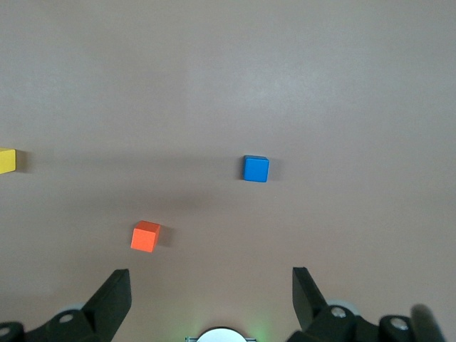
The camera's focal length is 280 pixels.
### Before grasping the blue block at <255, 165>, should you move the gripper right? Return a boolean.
true

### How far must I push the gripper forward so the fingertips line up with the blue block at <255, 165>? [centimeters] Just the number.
42.9

